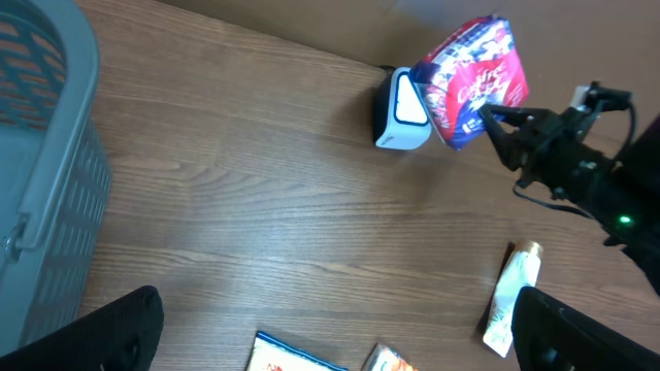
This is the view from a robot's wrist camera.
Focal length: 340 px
The real-world width of the small packet at (468, 75) is close to 13.9 cm.
distance from the basket at (54, 160) to the small packet at (468, 75) is roughly 42.9 cm
